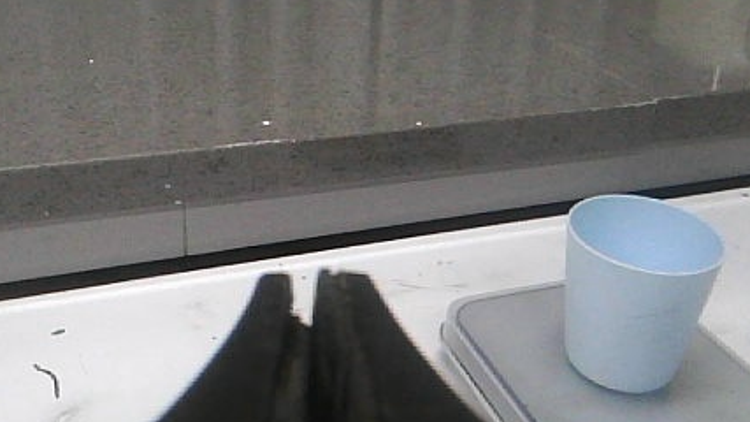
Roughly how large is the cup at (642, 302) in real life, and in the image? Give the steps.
Real span ≈ 10.2 cm
Edge pixels: (638, 392), (647, 197)
Apparent span = √((647 − 638)² + (392 − 197)²) = 195 px
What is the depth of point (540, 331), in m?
0.50
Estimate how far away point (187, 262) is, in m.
0.62
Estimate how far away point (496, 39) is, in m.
0.81
